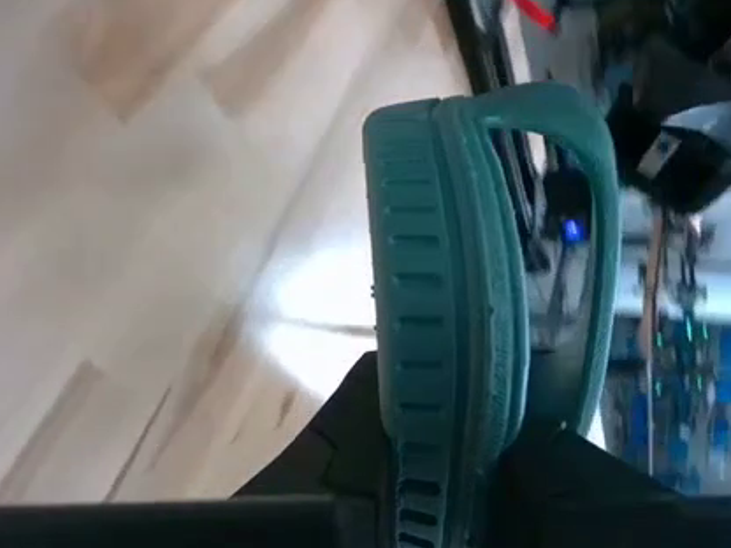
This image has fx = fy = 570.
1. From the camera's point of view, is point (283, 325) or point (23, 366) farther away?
Point (283, 325)
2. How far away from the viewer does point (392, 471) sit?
69 millimeters
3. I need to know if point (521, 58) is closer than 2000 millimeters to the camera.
Yes
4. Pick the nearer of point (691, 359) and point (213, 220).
Point (213, 220)
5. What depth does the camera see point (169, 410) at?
261 millimeters
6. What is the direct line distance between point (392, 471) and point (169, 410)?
216 millimeters
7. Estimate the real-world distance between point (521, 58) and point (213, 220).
547 millimeters
